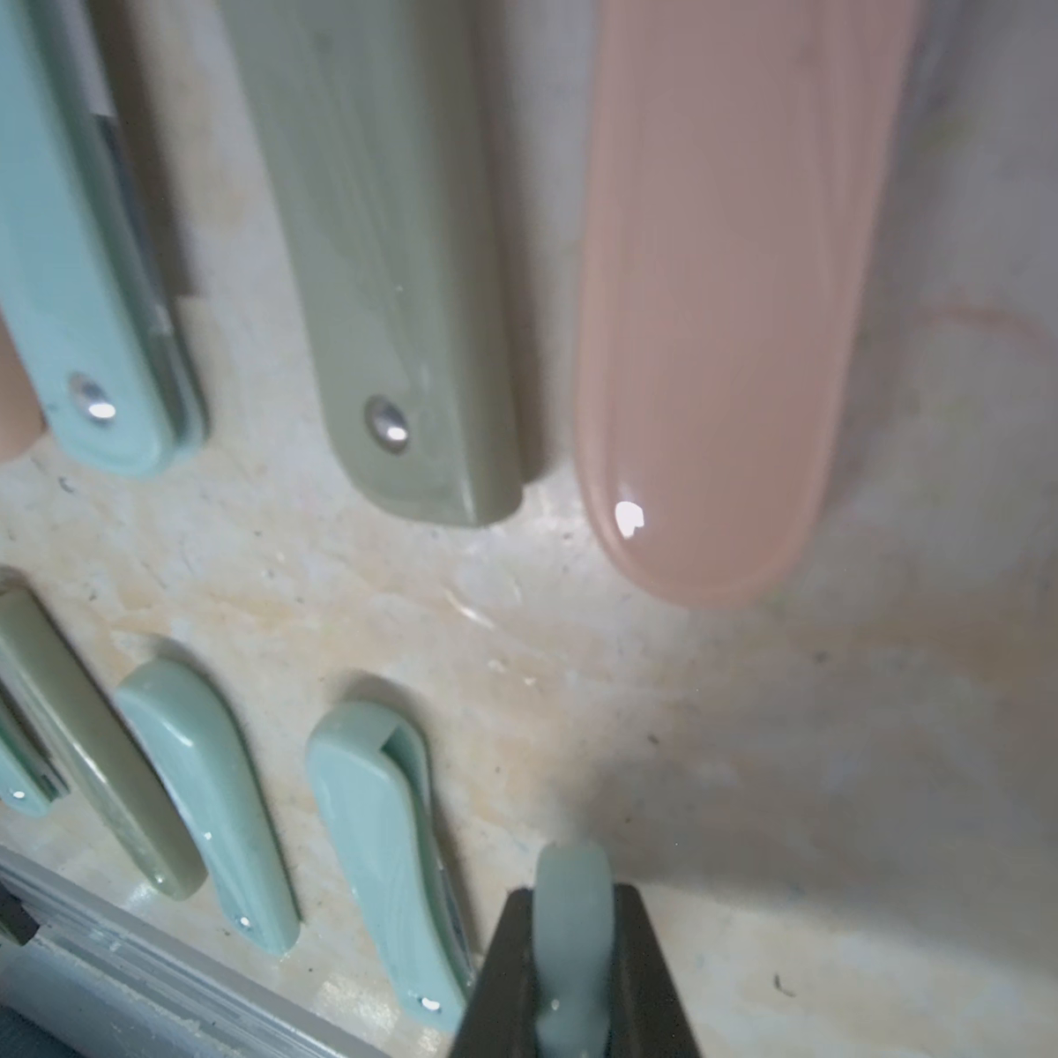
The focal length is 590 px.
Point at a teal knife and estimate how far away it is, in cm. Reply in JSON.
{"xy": [573, 875], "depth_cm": 8.3}
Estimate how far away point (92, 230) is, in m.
0.066
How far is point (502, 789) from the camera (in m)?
0.100
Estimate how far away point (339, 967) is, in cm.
17.7
